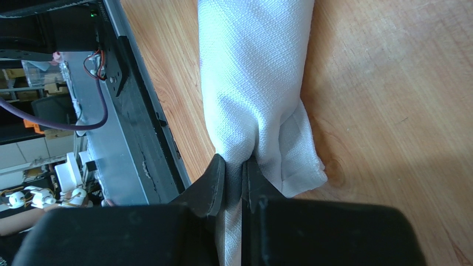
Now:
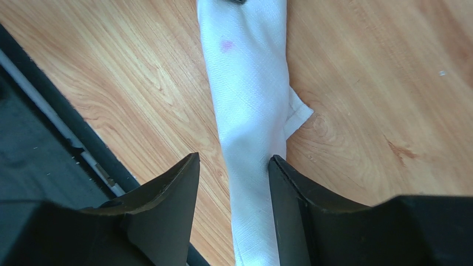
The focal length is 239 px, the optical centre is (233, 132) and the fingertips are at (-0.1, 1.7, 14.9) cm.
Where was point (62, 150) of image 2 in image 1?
[149, 120]
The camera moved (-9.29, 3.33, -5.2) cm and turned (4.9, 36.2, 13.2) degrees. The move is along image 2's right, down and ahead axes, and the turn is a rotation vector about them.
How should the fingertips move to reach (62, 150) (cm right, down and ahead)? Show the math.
In image 1: (149, 120)
Lens distortion: small
With the camera's turn undone = (149, 120) rotated by (-4.9, -36.2, -13.2) degrees = (-113, 199)
Parallax in x = -113 - 62 = -175 px
Pixels from centre = -113 - 233 = -346 px
Depth = (focal length × move right - pixels from centre × move ahead) / parallax = (239 × (-9.29) - (-346) × (-5.2)) / (-175) = (-2220.31 - 1799.2) / (-175) = -4019.51 / (-175) = 23.0 cm
Right of the camera ≈ -16.7 cm
Down from the camera ≈ 1.7 cm
From the fingertips = (right, down, depth) - fingertips = (-16.7, 1.7, 23.0) - (-0.1, 1.7, 14.9) = (-16.6, 0.0, 8.1) cm
Between the fingers? no
